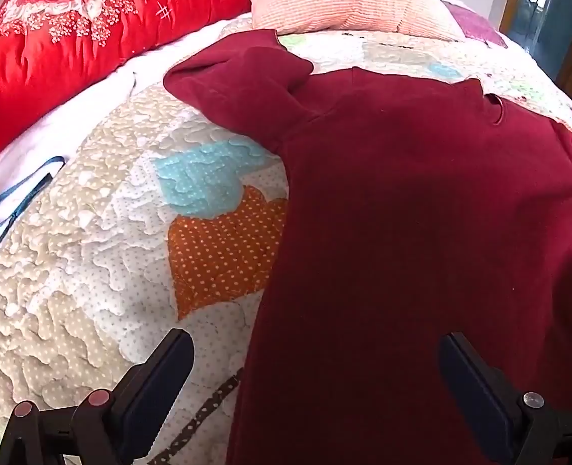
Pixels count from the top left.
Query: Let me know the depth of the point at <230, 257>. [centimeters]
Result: approx. 18.0 cm
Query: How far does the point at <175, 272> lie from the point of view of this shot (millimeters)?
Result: approx. 173 mm
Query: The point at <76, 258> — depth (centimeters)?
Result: approx. 17.9 cm
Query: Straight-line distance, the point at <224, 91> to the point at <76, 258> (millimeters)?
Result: approx. 198 mm
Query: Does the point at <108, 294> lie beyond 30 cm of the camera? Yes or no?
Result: no
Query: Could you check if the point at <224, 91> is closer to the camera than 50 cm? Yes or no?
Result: yes
